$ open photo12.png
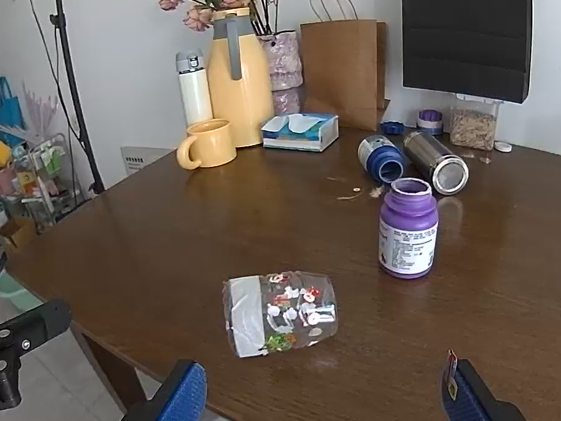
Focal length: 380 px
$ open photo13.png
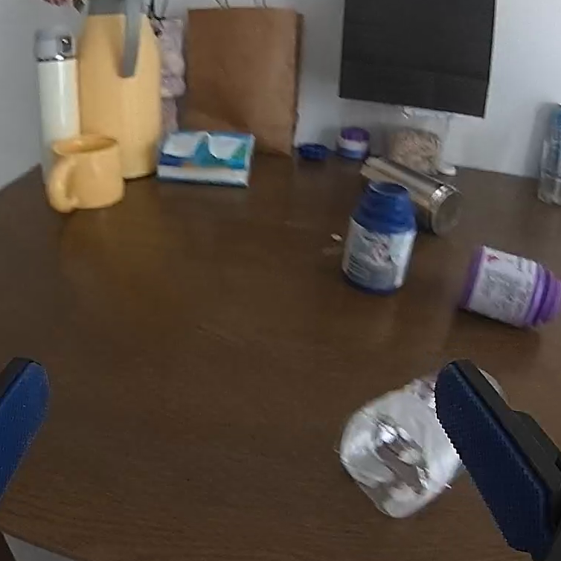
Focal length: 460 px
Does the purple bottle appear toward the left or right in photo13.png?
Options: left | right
right

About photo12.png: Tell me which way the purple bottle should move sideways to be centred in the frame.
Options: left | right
left

